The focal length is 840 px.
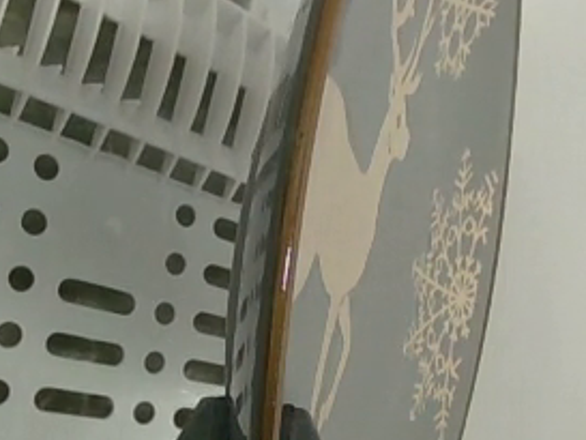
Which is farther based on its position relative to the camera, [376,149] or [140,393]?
[140,393]

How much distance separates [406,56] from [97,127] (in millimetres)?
130

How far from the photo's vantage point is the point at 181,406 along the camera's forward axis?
30.8 centimetres

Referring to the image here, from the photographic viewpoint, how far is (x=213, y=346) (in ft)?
1.046

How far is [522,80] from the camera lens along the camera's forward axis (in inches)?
13.36

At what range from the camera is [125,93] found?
0.288 meters

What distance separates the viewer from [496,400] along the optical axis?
31.2cm

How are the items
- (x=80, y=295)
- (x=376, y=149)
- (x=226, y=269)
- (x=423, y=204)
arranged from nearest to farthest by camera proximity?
(x=376, y=149), (x=423, y=204), (x=80, y=295), (x=226, y=269)

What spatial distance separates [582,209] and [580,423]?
7.8 centimetres

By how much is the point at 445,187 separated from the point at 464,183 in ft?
0.057

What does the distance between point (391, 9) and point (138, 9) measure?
5.60 inches

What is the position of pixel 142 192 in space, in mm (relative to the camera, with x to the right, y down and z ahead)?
(-52, -9, 297)

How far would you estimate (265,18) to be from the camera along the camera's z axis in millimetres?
333

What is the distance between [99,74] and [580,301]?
18.5 cm

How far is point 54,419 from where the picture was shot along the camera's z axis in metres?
0.272

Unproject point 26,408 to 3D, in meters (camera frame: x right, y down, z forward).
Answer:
(-0.086, 0.061, 0.266)

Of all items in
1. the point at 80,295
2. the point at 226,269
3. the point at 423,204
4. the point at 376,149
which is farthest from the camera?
the point at 226,269

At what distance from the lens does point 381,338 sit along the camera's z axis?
200mm

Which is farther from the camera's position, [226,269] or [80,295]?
[226,269]

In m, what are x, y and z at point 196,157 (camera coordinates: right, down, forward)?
(-0.035, -0.022, 0.307)

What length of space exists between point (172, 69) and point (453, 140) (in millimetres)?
114

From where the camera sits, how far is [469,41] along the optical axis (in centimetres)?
22.3
